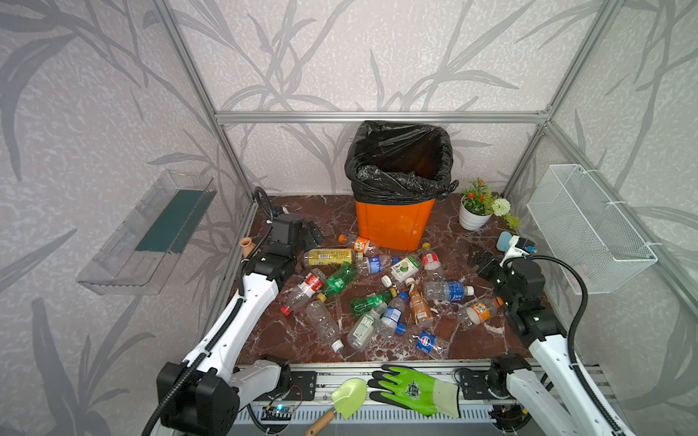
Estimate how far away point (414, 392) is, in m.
0.73
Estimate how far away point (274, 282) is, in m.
0.53
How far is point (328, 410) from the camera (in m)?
0.71
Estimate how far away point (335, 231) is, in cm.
110.2
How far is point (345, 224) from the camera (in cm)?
112.9
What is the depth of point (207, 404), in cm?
37.4
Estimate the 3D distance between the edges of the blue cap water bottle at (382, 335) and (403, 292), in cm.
16.1
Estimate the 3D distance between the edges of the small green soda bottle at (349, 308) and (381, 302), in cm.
10.5
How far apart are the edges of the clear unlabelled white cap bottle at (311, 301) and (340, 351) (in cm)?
17.4
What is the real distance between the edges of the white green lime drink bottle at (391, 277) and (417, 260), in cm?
11.5
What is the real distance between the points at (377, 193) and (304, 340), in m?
0.51
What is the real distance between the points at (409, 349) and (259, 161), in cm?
92.0
